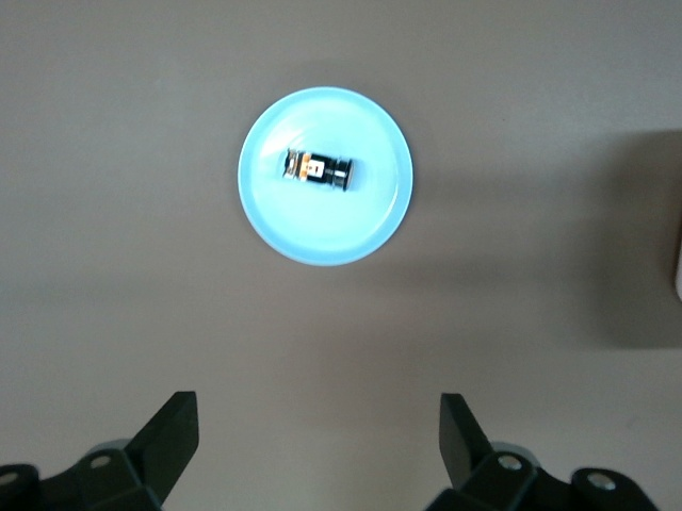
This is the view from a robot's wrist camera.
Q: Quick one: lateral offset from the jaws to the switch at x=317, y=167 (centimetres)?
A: Left by 1.8 centimetres
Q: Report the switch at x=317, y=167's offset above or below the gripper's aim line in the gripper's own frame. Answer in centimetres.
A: Up by 13.3 centimetres
